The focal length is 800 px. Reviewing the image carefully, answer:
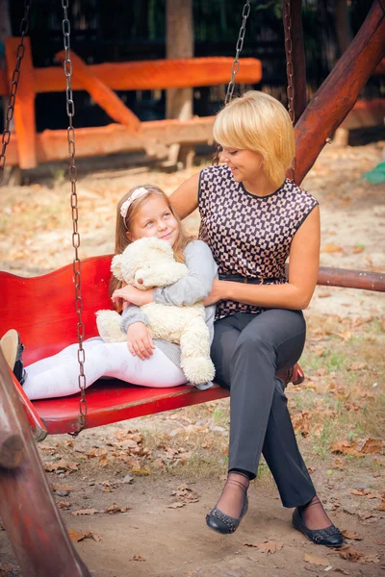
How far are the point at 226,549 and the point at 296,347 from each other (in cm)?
82

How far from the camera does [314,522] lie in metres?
3.03

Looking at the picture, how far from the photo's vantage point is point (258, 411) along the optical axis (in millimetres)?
2838

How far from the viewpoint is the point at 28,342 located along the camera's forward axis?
3.38 meters

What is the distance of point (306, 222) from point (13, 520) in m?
1.51

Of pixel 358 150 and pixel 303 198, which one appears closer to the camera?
pixel 303 198

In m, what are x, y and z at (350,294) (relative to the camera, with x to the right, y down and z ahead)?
(1.29, 0.05, 6.52)

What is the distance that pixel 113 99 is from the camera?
9.72 meters

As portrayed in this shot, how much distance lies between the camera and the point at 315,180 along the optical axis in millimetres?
10094

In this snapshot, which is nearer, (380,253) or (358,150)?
(380,253)

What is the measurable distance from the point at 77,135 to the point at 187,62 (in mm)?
1793

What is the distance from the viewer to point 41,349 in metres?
3.39

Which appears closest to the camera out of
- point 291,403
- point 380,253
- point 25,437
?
point 25,437

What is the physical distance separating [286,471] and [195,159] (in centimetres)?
871

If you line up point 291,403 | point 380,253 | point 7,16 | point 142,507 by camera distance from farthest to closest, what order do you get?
point 7,16 > point 380,253 > point 291,403 > point 142,507

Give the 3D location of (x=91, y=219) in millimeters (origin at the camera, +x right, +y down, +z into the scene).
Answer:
(-1066, -729, 8492)

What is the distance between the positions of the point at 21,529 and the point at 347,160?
965 cm

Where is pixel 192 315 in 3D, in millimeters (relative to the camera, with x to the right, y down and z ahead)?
(2, 105, 3072)

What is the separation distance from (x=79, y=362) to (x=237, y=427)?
60 centimetres

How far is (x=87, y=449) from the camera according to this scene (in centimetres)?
416

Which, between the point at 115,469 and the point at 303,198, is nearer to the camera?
the point at 303,198

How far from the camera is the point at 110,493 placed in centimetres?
365

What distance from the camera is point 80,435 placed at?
4352 millimetres
